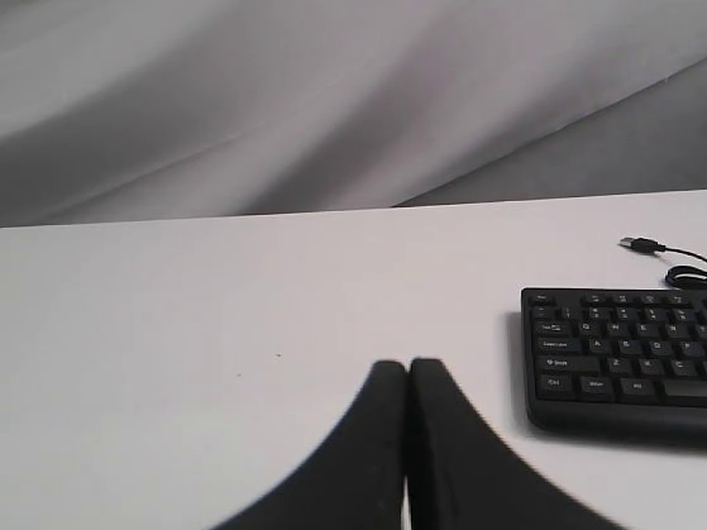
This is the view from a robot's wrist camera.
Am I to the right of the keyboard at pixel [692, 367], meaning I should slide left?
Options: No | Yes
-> No
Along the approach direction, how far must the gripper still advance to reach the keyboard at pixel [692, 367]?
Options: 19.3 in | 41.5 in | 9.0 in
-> 9.0 in
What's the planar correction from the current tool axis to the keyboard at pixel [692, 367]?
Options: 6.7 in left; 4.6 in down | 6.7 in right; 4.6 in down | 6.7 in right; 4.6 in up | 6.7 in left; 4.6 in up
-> 6.7 in right; 4.6 in down
